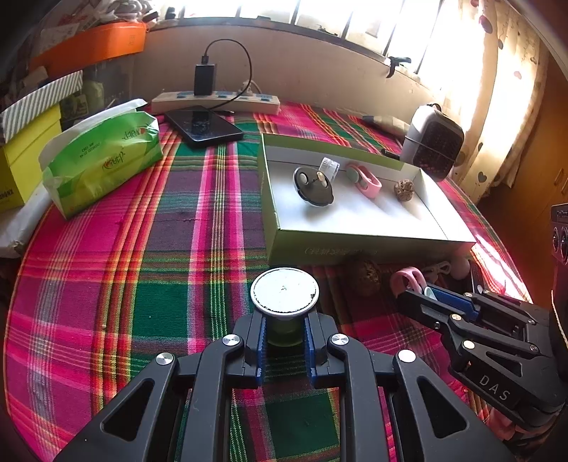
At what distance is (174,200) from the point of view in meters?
0.175

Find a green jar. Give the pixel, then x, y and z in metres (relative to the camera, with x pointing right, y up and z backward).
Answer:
[284, 329], at (0.000, -0.043, -0.101)

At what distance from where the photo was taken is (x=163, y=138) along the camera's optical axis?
243mm

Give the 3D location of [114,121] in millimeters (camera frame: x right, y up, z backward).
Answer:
(-174, 124, -148)

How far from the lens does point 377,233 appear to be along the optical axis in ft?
0.655

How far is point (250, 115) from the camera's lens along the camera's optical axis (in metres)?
0.345

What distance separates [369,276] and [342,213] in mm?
86

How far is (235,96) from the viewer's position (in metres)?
0.347

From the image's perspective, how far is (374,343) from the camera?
12.8 cm

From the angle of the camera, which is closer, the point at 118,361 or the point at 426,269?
the point at 118,361

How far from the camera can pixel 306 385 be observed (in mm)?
105

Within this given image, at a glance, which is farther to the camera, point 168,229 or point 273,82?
point 273,82

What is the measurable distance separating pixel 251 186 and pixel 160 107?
301mm

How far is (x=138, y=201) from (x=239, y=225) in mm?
100

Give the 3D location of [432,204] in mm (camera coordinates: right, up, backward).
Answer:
(208, 52, -252)

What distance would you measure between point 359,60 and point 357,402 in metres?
0.676

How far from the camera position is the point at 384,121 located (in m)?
0.459

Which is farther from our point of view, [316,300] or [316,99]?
[316,99]
